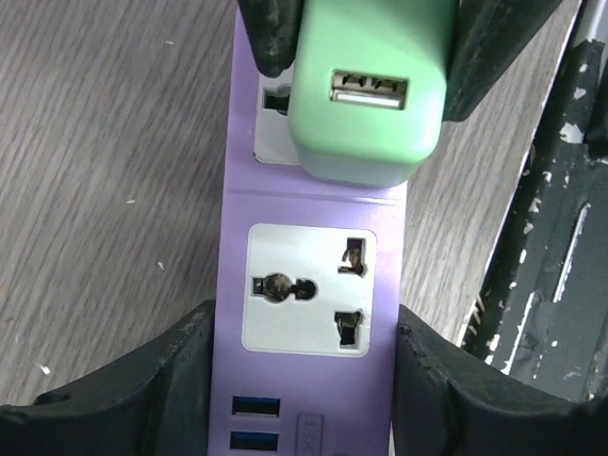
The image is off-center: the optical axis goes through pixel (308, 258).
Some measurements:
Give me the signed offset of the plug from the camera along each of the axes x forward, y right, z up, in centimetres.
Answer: [7.5, 1.0, 2.3]
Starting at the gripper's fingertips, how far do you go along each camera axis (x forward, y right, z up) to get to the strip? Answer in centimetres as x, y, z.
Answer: [-2.7, 0.3, 3.1]
